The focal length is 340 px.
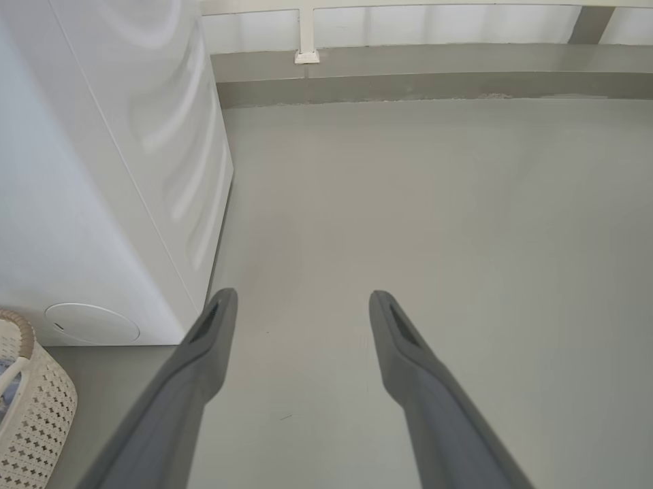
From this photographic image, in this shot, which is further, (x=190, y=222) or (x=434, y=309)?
(x=434, y=309)

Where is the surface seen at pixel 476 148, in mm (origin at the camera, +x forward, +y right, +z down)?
(732, 317, -203)

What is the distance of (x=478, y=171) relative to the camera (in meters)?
0.675

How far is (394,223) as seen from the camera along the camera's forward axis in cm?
57.9

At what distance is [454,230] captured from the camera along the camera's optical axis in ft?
1.855

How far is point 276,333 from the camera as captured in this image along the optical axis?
0.438 m

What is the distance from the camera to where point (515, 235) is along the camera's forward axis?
1.826 ft

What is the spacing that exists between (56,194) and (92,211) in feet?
0.088

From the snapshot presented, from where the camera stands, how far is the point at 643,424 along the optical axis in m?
0.360

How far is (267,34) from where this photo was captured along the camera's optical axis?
90.9 cm

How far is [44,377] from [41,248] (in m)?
0.148

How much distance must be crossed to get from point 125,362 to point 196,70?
1.339ft

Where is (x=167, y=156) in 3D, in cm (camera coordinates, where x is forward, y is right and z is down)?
(34.7, -17.3, -9.7)

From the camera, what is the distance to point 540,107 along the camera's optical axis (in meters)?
0.856

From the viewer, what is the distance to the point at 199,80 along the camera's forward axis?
0.453 metres

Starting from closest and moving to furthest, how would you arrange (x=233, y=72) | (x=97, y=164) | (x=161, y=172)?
(x=97, y=164), (x=161, y=172), (x=233, y=72)

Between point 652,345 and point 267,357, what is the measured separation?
0.470 metres

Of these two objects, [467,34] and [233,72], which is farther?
[467,34]

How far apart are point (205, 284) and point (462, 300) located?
0.359 meters

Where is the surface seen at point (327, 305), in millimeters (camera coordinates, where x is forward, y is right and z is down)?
(468, 2, 86)

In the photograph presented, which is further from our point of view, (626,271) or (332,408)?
(626,271)

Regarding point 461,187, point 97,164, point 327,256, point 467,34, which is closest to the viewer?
point 97,164

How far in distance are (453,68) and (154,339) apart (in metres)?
0.917
